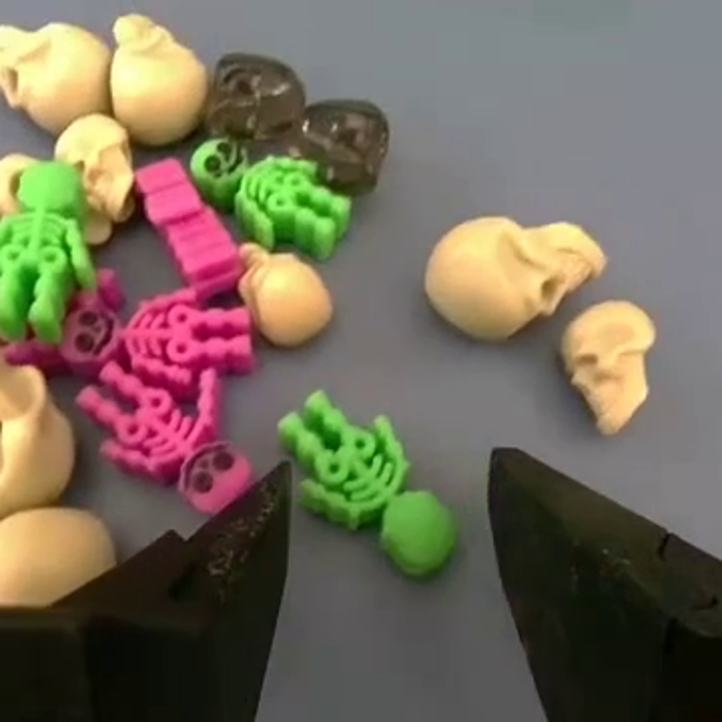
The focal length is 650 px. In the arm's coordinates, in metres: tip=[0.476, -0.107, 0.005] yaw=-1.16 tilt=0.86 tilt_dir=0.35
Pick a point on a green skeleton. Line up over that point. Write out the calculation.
Green skeleton: at (364, 478)
Spot straight below the gripper: (374, 481)
Offset right in the image ≈ -0.002 m
Offset up in the image ≈ 0.000 m
Image right, in the arm's axes = (cos(yaw), sin(yaw)) = (cos(-1.16), sin(-1.16)) = (0.399, -0.917)
Image up, in the arm's axes = (-sin(yaw), cos(yaw)) = (0.917, 0.399)
Move = offset right * image right + offset up * image up = -0.002 * (0.399, -0.917) + 0.000 * (0.917, 0.399) = (-0.001, 0.002) m
Target = tip + move = (0.476, -0.107) + (-0.001, 0.002) = (0.475, -0.105) m
Distance to move = sqrt((-0.001)^2 + 0.002^2) = 0.002 m
Lined up to begin with (within 0.02 m)? 0.002 < 0.02, so yes
